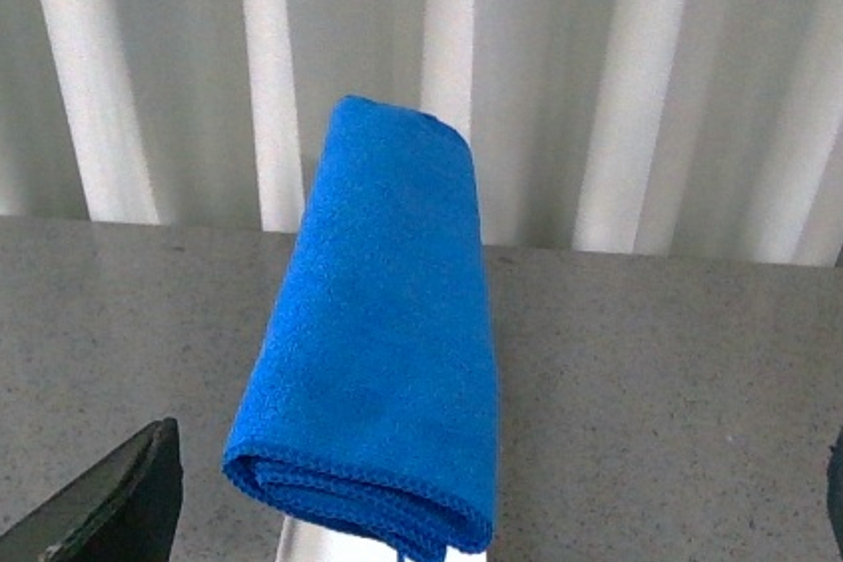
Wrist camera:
[INFO] gripper tip distance to the bright blue towel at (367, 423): 211 millimetres
